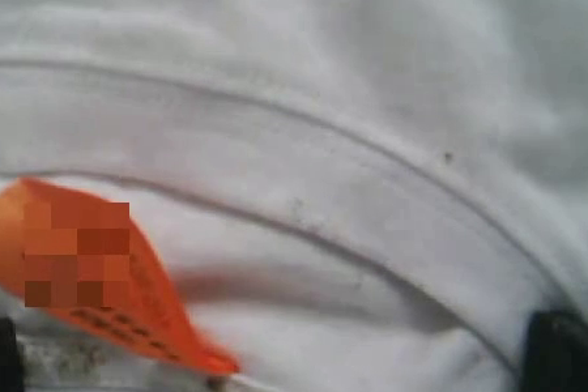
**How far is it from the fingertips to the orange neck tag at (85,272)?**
Roughly 40 mm.

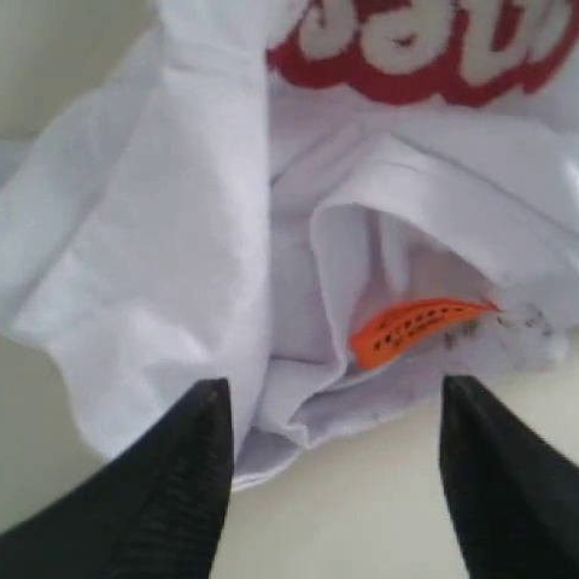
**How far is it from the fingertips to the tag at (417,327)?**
Roughly 108 mm.

